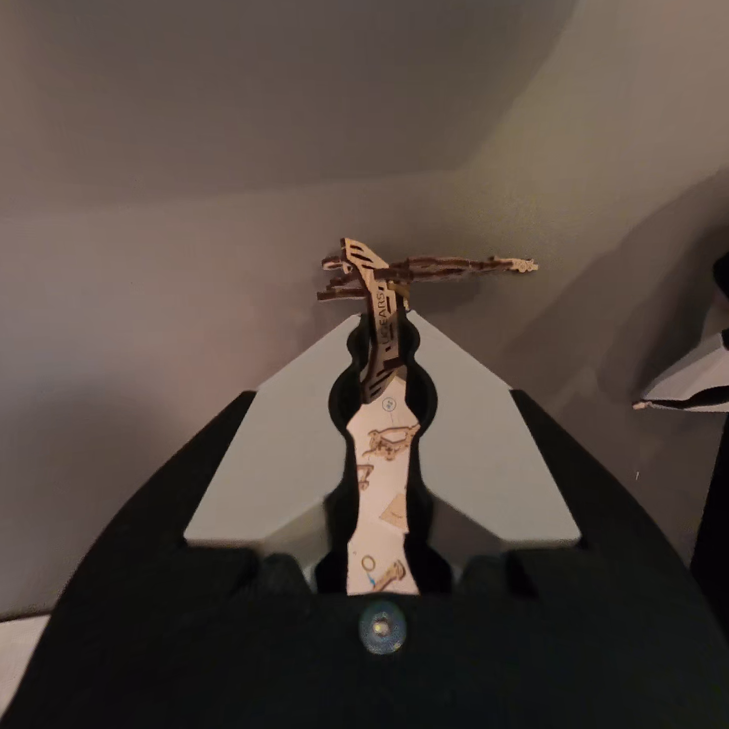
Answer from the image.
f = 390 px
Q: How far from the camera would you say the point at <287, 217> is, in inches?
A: 7.6 inches
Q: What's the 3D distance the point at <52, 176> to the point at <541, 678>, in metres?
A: 0.232 metres
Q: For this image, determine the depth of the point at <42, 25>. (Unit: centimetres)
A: 15.9 centimetres
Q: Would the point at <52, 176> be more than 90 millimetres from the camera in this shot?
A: yes
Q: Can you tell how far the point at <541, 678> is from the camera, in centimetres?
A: 4.5 centimetres
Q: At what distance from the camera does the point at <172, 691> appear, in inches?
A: 1.8 inches
